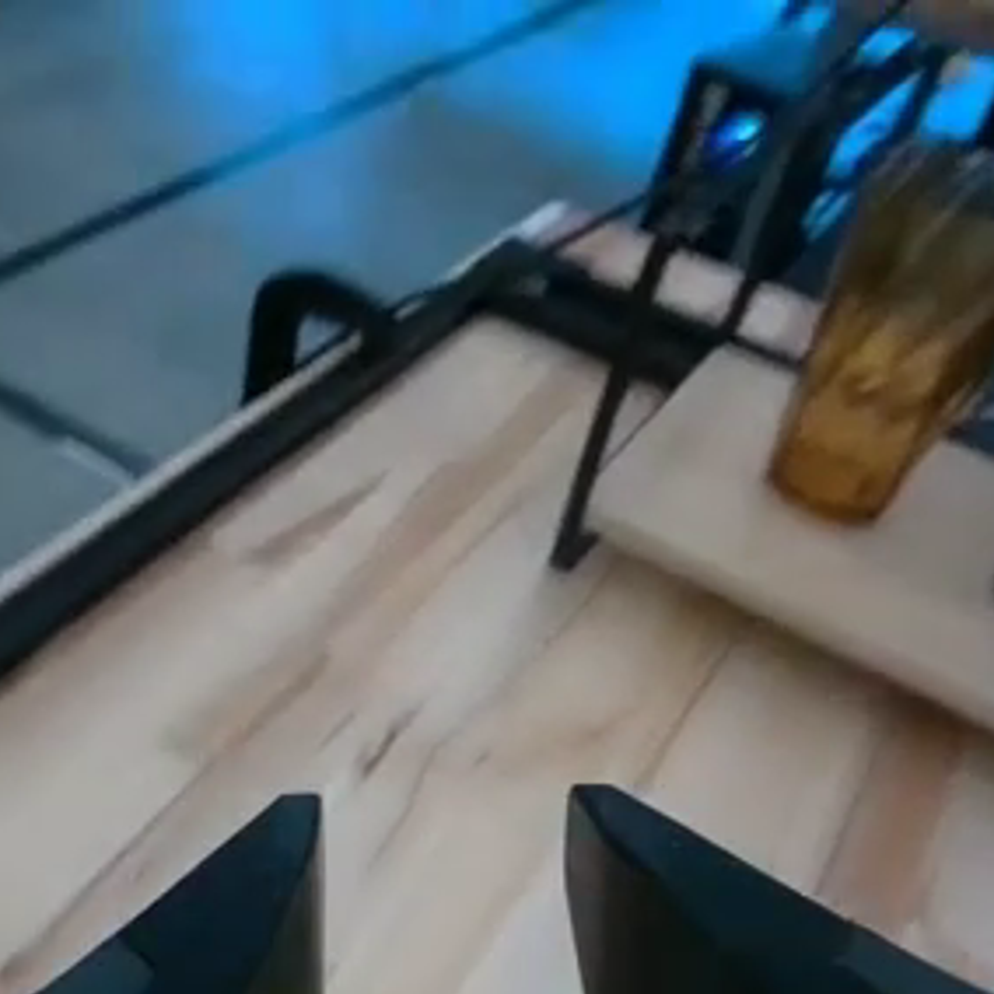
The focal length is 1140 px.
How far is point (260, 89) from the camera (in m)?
3.225
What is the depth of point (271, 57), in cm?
340.7
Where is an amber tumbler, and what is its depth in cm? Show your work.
Position in the image: (967, 229)
Edge pixels: (828, 294), (988, 374)
Size in pixels = sqrt((988 - 828)^2 + (374 - 294)^2) = 179 px
Physical size ≈ 7.8 cm
Depth = focal length * physical size / size in pixels = 1140 * 7.8 / 179 = 49.7 cm
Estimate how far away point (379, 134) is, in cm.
311.6
